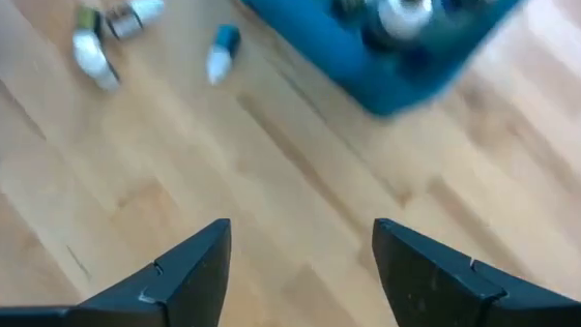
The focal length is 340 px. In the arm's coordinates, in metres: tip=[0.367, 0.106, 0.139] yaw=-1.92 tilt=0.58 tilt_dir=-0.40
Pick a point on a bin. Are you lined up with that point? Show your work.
Bin: pixel (394, 47)
Going straight down, the gripper lands at: (285, 249)
Offset right in the image ≈ 0.067 m
Offset up in the image ≈ 0.128 m
Image right, in the arm's axes = (cos(yaw), sin(yaw)) = (cos(-1.92), sin(-1.92)) = (-0.342, -0.940)
Image up, in the arm's axes = (-sin(yaw), cos(yaw)) = (0.940, -0.342)
Move = offset right × image right + offset up × image up = 0.067 × (-0.342, -0.940) + 0.128 × (0.940, -0.342) = (0.097, -0.107) m
Goal = tip + move = (0.367, 0.106) + (0.097, -0.107) = (0.464, -0.001) m
Length of the move = √(0.097² + (-0.107)²) = 0.144 m
Lined up (within 0.02 m)? 0.144 ≥ 0.02, so no
